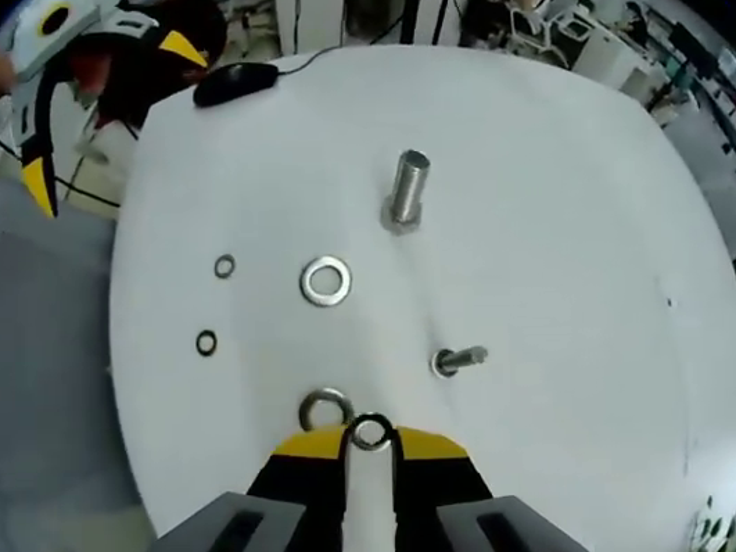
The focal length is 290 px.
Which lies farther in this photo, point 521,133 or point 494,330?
point 521,133

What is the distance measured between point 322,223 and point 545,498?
27.5 cm

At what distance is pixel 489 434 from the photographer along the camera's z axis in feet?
0.54

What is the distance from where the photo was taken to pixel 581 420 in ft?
0.54

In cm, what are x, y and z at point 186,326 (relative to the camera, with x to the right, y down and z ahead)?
(-13.1, 3.4, 18.2)

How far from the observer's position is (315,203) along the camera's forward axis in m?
0.22

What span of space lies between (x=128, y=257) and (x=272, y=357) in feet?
0.57

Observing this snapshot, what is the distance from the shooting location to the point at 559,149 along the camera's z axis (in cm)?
27.9

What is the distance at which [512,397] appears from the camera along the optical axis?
174mm

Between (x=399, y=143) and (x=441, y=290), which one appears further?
(x=399, y=143)

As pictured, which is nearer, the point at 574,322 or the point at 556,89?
the point at 574,322

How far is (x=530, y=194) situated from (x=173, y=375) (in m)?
0.34

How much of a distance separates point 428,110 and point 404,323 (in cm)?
23.4

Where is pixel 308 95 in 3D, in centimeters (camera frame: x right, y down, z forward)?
(-6.4, -20.5, 28.2)

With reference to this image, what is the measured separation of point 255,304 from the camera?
0.626 feet

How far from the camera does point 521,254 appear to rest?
8.52 inches

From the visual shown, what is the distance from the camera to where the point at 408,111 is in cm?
27.6

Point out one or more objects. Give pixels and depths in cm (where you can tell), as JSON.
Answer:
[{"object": "small bolt", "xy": [459, 359], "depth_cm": 14.9}, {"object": "large bolt", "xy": [406, 192], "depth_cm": 18.0}, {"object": "table", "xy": [570, 171], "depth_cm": 26.6}, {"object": "large washer", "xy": [323, 409], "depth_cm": 16.7}, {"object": "small washer", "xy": [372, 422]}]
